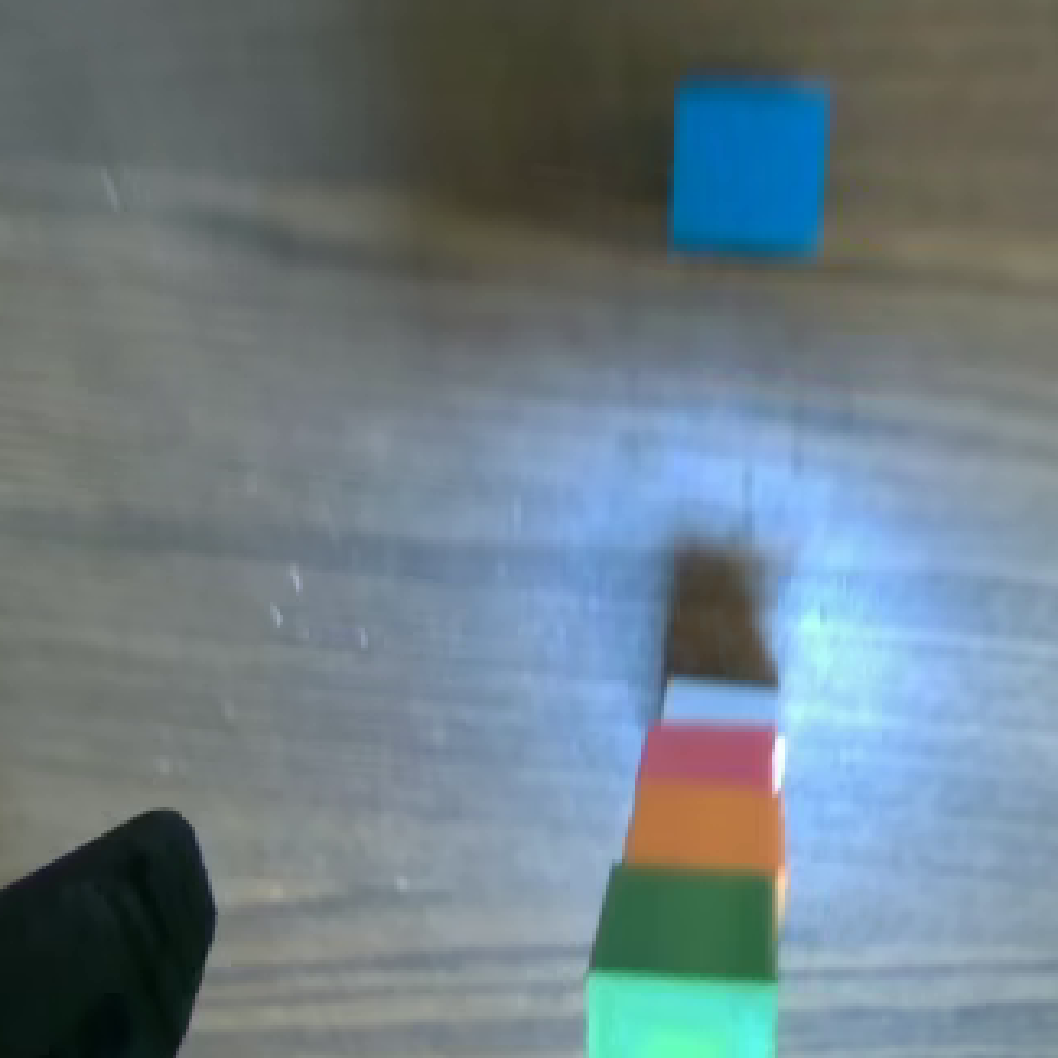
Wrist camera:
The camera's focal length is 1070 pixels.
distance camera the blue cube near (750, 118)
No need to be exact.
18 cm
